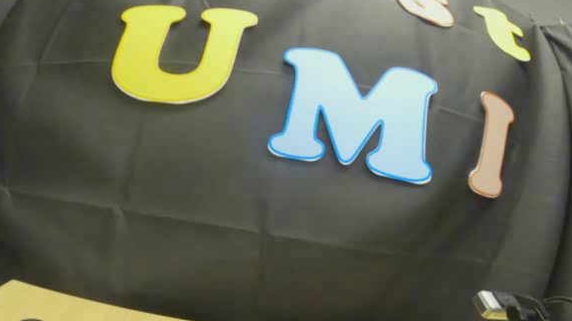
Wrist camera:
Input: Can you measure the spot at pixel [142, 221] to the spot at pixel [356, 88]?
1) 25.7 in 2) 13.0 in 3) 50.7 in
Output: 1) 25.7 in
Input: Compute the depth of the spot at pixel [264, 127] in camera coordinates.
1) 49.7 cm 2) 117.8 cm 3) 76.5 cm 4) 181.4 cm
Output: 3) 76.5 cm
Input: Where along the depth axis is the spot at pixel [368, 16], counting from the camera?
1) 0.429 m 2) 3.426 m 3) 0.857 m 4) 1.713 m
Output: 3) 0.857 m
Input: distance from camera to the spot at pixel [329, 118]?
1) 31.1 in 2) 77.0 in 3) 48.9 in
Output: 1) 31.1 in
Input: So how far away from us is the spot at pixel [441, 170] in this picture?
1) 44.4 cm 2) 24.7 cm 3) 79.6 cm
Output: 3) 79.6 cm
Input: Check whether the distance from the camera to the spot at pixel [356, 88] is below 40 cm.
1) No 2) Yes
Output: 1) No
